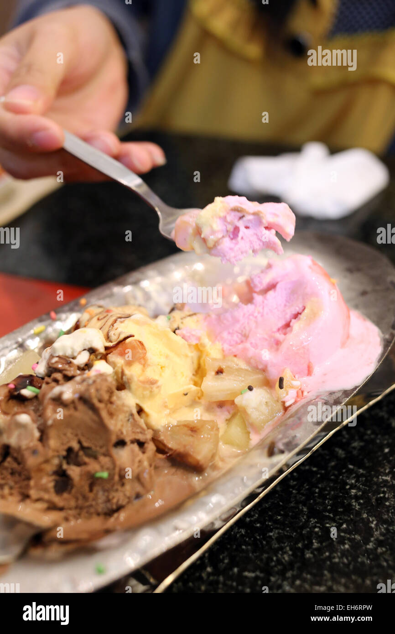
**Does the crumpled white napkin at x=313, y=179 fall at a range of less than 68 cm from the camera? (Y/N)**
Y

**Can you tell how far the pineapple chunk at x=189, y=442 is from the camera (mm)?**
Roughly 303 mm.

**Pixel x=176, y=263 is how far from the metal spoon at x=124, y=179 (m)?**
Best guess: 0.055 m.

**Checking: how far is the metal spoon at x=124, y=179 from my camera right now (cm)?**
The camera is 36.3 cm from the metal spoon at x=124, y=179.

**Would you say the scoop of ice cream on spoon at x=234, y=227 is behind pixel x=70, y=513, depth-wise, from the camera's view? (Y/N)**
Y

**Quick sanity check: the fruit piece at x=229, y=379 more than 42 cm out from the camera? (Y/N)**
N

